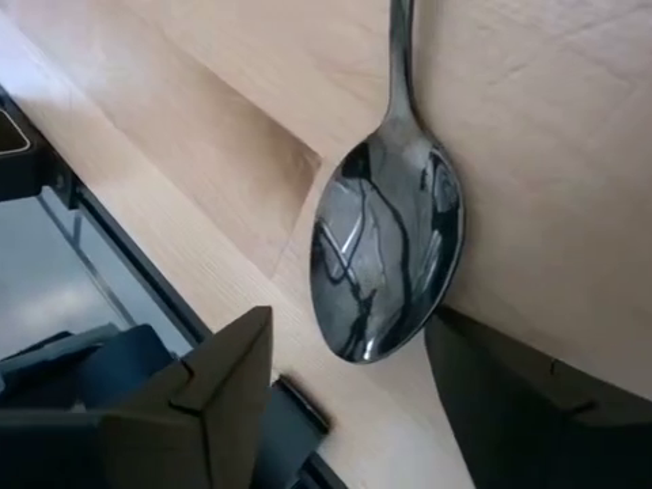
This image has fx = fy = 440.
Okay, how far behind the metal spoon at (386, 251) does pixel (26, 31) sit? Answer in a sentence.
The depth of pixel (26, 31) exceeds that of the metal spoon at (386, 251) by 0.105m.

From the camera's viewpoint, is pixel (643, 166) closer in than pixel (207, 74)? Return a boolean.
True

What is the range offset of pixel (118, 154) behind pixel (527, 80)? Answer in a sentence.
Depth-wise, pixel (118, 154) exceeds pixel (527, 80) by 0.097m.

which one closer to camera, pixel (622, 374) or pixel (127, 220)? Answer in a sentence.
For pixel (622, 374) versus pixel (127, 220), closer to the camera is pixel (622, 374).

What is the distance between the metal spoon at (386, 251) and pixel (622, 374), measured point to point? Answer in a sentence.
The metal spoon at (386, 251) and pixel (622, 374) are 0.052m apart.

Pixel (643, 166) to pixel (207, 74), how far? Answer in a sentence.
A straight line from pixel (643, 166) to pixel (207, 74) would be 0.116m long.

